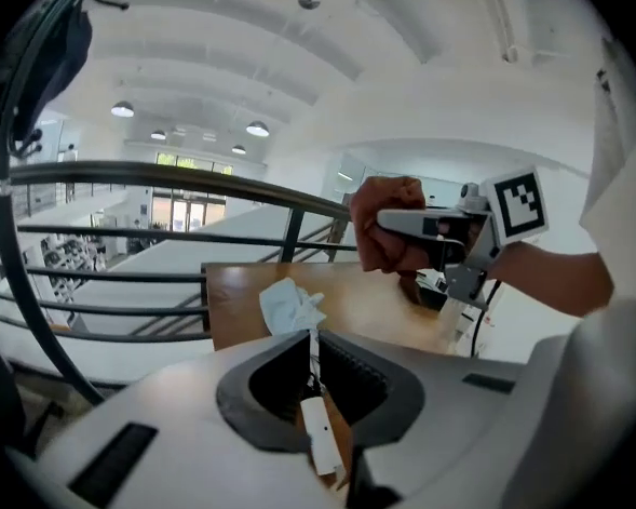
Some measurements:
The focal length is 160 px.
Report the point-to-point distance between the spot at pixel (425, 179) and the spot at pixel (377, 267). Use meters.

Approx. 4.317 metres.

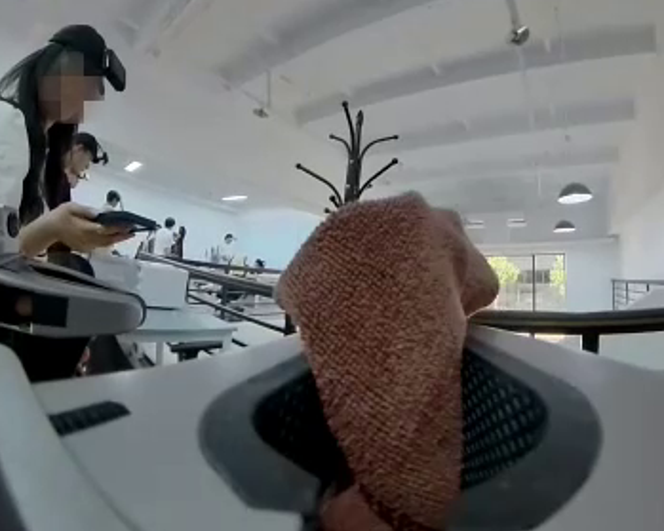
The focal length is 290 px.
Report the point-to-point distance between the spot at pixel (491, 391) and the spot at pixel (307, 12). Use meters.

Approx. 3.785 metres.

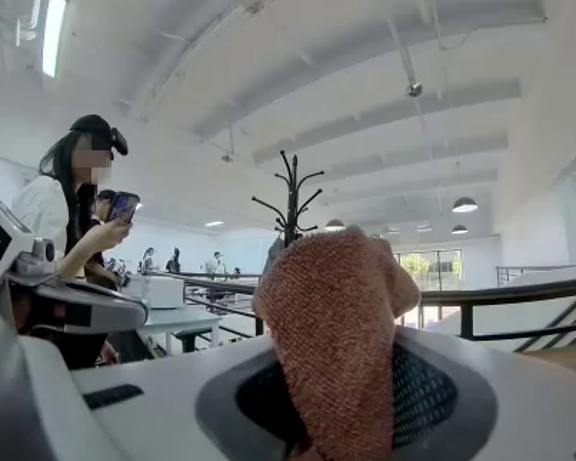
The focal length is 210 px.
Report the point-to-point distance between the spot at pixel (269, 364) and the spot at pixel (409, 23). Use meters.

Approx. 3.246 metres.

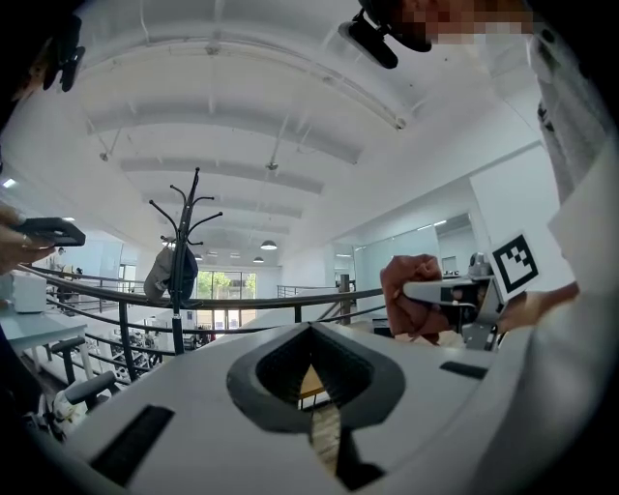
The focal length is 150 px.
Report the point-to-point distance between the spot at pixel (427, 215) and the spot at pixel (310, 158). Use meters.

Approx. 2.924 metres.

